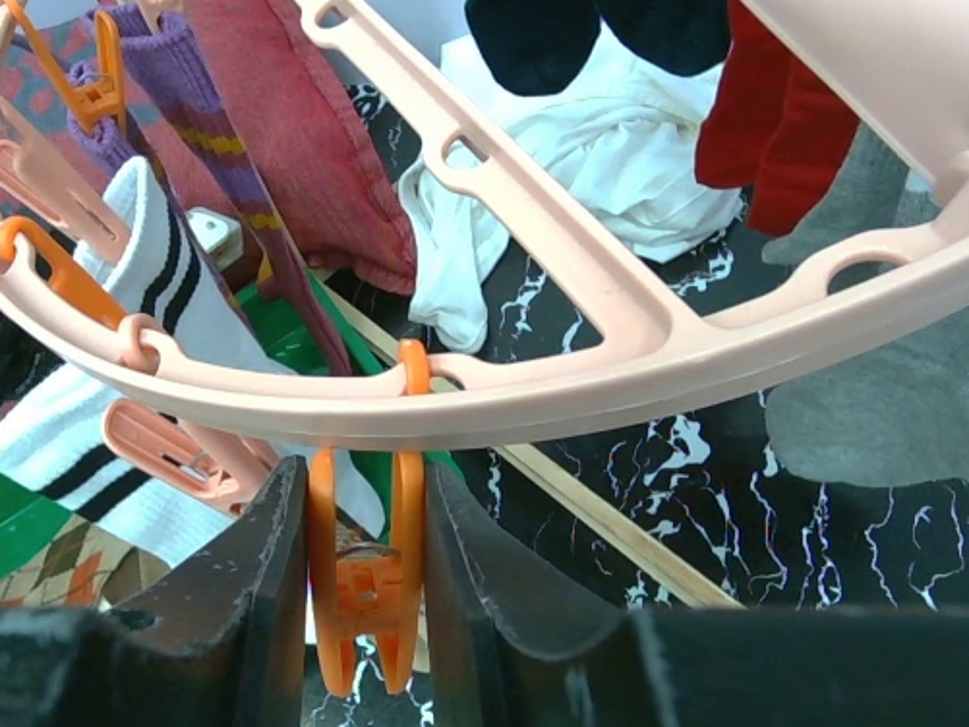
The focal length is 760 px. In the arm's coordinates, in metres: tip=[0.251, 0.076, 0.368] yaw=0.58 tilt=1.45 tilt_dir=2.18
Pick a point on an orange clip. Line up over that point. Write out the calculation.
Orange clip: at (368, 610)
Spot straight below the gripper: (370, 476)
Gap right in the image ≈ 0.002 m
Gap up in the image ≈ -0.029 m
Image right, in the arm's axes = (cos(yaw), sin(yaw)) = (cos(0.58), sin(0.58)) = (0.836, 0.548)
Image up, in the arm's axes = (-sin(yaw), cos(yaw)) = (-0.548, 0.836)
Move = gap right * image right + gap up * image up = 0.002 * (0.836, 0.548) + (-0.029) * (-0.548, 0.836) = (0.018, -0.023) m
Target = tip + move = (0.251, 0.076) + (0.018, -0.023) = (0.269, 0.053) m
Length of the move = sqrt(0.018^2 + (-0.023)^2) = 0.029 m
Already lined up (within 0.02 m)? 0.029 >= 0.02, so no
